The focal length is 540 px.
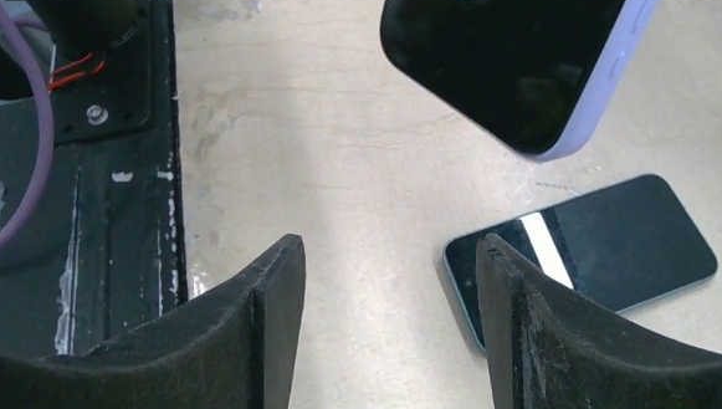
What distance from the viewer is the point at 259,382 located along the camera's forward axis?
0.099 metres

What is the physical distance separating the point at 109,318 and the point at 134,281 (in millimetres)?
24

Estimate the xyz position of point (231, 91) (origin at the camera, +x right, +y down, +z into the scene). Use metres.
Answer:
(-0.092, -0.081, 0.390)

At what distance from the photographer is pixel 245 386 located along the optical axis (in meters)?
0.091

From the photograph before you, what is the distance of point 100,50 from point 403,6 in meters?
0.314

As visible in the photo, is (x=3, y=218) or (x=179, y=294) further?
(x=3, y=218)

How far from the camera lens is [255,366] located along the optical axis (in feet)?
0.317

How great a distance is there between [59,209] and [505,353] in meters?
0.328

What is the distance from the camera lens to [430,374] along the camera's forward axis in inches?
11.29

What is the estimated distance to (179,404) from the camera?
0.213 feet

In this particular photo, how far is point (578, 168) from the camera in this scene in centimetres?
33.1

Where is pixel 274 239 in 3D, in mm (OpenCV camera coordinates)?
(-52, 21, 333)

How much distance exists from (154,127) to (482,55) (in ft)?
0.955

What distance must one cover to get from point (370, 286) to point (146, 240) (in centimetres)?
14.2

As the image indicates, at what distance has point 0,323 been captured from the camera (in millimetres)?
319

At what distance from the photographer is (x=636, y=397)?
0.050m

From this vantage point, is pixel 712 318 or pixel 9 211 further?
pixel 9 211

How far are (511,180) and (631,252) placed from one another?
8.1 cm

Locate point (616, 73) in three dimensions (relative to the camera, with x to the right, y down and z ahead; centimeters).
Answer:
(6.2, -3.2, 12.6)

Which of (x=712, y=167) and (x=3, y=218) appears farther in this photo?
(x=3, y=218)

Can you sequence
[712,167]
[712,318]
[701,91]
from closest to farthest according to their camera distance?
[712,318] → [712,167] → [701,91]

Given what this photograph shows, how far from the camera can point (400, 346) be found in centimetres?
29.5

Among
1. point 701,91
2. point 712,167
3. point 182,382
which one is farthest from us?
point 701,91
